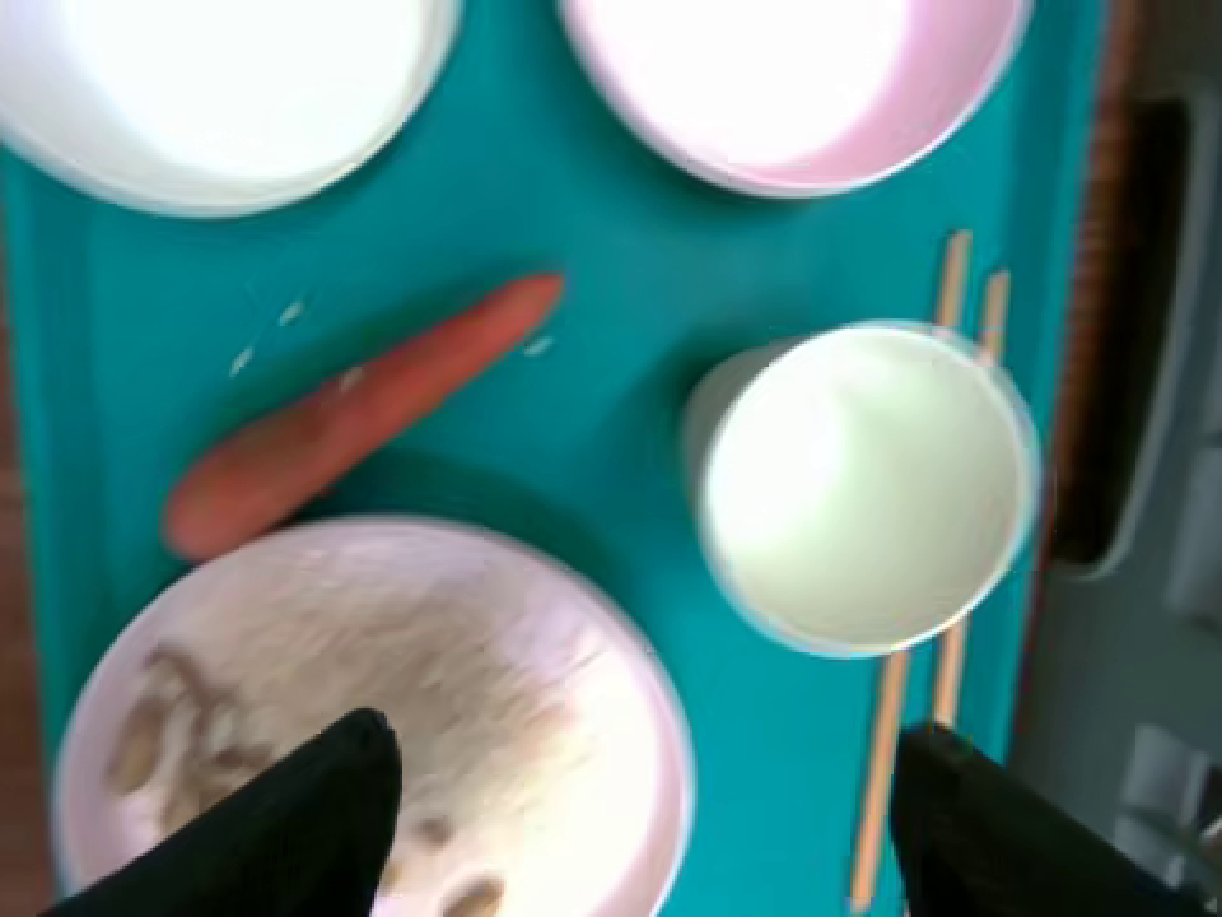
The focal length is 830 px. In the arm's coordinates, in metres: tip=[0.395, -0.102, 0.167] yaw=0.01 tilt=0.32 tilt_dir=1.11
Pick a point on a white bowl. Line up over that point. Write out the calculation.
White bowl: at (189, 92)
Spot straight below the gripper: (568, 475)
Error right in the picture ≈ -0.102 m
Error up in the picture ≈ 0.108 m
Picture right, in the arm's axes = (cos(yaw), sin(yaw)) = (cos(0.01), sin(0.01)) = (1.000, 0.010)
Picture up, in the arm's axes = (-sin(yaw), cos(yaw)) = (-0.010, 1.000)
Move = error right × picture right + error up × picture up = -0.102 × (1.000, 0.010) + 0.108 × (-0.010, 1.000) = (-0.103, 0.107) m
Goal = tip + move = (0.395, -0.102) + (-0.103, 0.107) = (0.292, 0.005) m
Distance to move = √((-0.103)² + 0.107²) = 0.149 m
Lined up before moving (within 0.02 m)? 0.149 ≥ 0.02, so no
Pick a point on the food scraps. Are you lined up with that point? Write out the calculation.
Food scraps: at (166, 739)
Spot straight below the gripper: (568, 475)
Error right in the picture ≈ -0.123 m
Error up in the picture ≈ -0.078 m
Picture right, in the arm's axes = (cos(yaw), sin(yaw)) = (cos(0.01), sin(0.01)) = (1.000, 0.010)
Picture up, in the arm's axes = (-sin(yaw), cos(yaw)) = (-0.010, 1.000)
Move = error right × picture right + error up × picture up = -0.123 × (1.000, 0.010) + (-0.078) × (-0.010, 1.000) = (-0.122, -0.079) m
Goal = tip + move = (0.395, -0.102) + (-0.122, -0.079) = (0.273, -0.181) m
Distance to move = √((-0.122)² + (-0.079)²) = 0.145 m
Lined up (within 0.02 m)? 0.145 ≥ 0.02, so no
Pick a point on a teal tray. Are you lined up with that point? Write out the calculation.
Teal tray: at (62, 332)
Spot straight below the gripper: (568, 475)
Error right in the picture ≈ -0.143 m
Error up in the picture ≈ 0.044 m
Picture right, in the arm's axes = (cos(yaw), sin(yaw)) = (cos(0.01), sin(0.01)) = (1.000, 0.010)
Picture up, in the arm's axes = (-sin(yaw), cos(yaw)) = (-0.010, 1.000)
Move = error right × picture right + error up × picture up = -0.143 × (1.000, 0.010) + 0.044 × (-0.010, 1.000) = (-0.143, 0.043) m
Goal = tip + move = (0.395, -0.102) + (-0.143, 0.043) = (0.252, -0.059) m
Distance to move = √((-0.143)² + 0.043²) = 0.149 m
Lined up (within 0.02 m)? 0.149 ≥ 0.02, so no
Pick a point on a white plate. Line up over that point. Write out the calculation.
White plate: at (520, 714)
Spot straight below the gripper: (568, 475)
Error right in the picture ≈ -0.017 m
Error up in the picture ≈ -0.074 m
Picture right, in the arm's axes = (cos(yaw), sin(yaw)) = (cos(0.01), sin(0.01)) = (1.000, 0.010)
Picture up, in the arm's axes = (-sin(yaw), cos(yaw)) = (-0.010, 1.000)
Move = error right × picture right + error up × picture up = -0.017 × (1.000, 0.010) + (-0.074) × (-0.010, 1.000) = (-0.016, -0.074) m
Goal = tip + move = (0.395, -0.102) + (-0.016, -0.074) = (0.379, -0.176) m
Distance to move = √((-0.016)² + (-0.074)²) = 0.076 m
Lined up before moving (within 0.02 m)? 0.076 ≥ 0.02, so no
